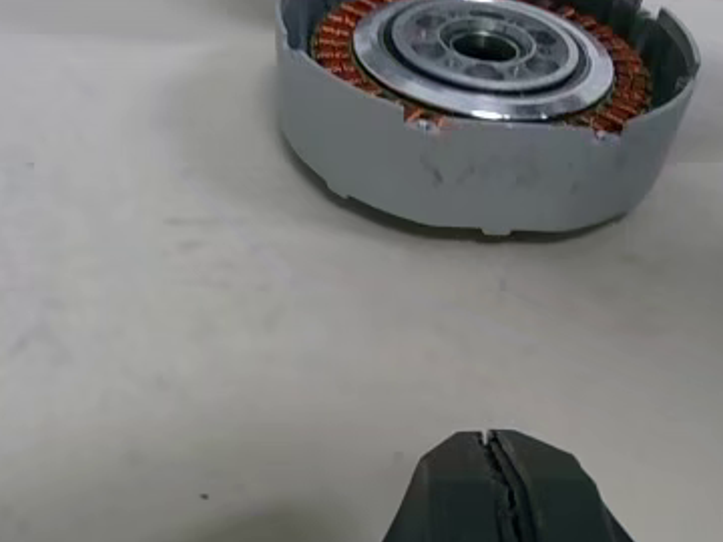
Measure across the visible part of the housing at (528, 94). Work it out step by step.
Real span ≈ 8.6 cm
Endpoints: (280, 63), (682, 114)
Span in pixels = √((682 - 280)² + (114 - 63)²) = 405 px
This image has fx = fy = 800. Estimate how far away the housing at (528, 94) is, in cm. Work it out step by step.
Distance = focal length × real span / span in pixels = 800 × 8.6 / 405 = 17.0 cm
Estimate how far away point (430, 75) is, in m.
0.171
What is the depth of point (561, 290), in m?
0.166
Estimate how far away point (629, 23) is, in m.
0.200
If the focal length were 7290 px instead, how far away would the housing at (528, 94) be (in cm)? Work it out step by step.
Distance = focal length × real span / span in pixels = 7290 × 8.6 / 405 = 154.8 cm
